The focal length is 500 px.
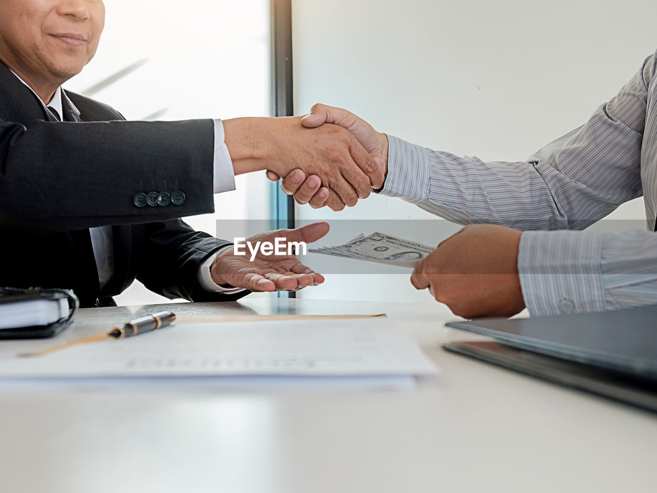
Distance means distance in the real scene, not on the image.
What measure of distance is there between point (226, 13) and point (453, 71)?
1345mm

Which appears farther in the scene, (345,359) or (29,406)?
(345,359)

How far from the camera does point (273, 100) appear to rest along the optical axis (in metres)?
2.96

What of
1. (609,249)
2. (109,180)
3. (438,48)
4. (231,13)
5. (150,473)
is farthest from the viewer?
(231,13)

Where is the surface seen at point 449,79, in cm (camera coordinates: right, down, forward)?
(49, -68, 204)

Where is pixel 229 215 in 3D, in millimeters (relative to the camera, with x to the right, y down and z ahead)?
(-536, -168, 2713)

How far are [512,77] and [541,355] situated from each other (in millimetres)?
1597

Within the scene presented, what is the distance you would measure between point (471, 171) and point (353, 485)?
3.54ft

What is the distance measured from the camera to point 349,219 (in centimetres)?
269

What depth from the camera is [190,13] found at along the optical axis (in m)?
2.48

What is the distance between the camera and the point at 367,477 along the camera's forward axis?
0.80 ft

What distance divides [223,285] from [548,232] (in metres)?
0.72

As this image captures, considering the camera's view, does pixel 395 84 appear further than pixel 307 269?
Yes

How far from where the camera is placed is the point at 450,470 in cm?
25

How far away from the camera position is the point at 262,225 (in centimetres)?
293

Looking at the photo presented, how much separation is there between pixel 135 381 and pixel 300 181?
2.55ft

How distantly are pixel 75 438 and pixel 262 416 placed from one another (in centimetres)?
11

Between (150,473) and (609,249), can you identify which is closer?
(150,473)

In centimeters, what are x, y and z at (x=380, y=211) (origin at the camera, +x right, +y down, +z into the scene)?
(26, -17, 249)

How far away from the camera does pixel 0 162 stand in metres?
0.76

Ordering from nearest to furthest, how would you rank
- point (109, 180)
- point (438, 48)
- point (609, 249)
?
point (609, 249)
point (109, 180)
point (438, 48)

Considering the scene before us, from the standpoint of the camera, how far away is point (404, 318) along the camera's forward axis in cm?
82

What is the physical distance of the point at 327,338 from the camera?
50 centimetres
